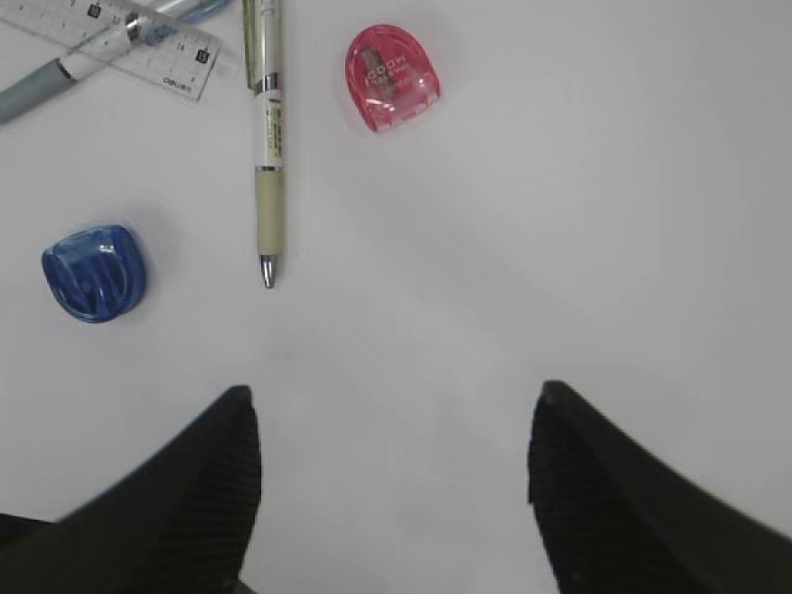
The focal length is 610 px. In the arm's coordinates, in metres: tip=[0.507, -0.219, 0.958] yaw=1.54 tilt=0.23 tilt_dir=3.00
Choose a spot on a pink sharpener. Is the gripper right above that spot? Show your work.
Pink sharpener: pixel (392, 76)
Where the gripper would land: (376, 257)
Error right in the image ≈ 0.007 m
Error up in the image ≈ 0.081 m
Image right, in the arm's axes = (cos(yaw), sin(yaw)) = (cos(1.54), sin(1.54)) = (0.031, 1.000)
Image up, in the arm's axes = (-sin(yaw), cos(yaw)) = (-1.000, 0.031)
Move = error right × image right + error up × image up = 0.007 × (0.031, 1.000) + 0.081 × (-1.000, 0.031) = (-0.081, 0.010) m
Goal = tip + move = (0.507, -0.219) + (-0.081, 0.010) = (0.426, -0.209) m
Distance to move = √((-0.081)² + 0.010²) = 0.082 m
Lined up (within 0.02 m)? 0.082 ≥ 0.02, so no
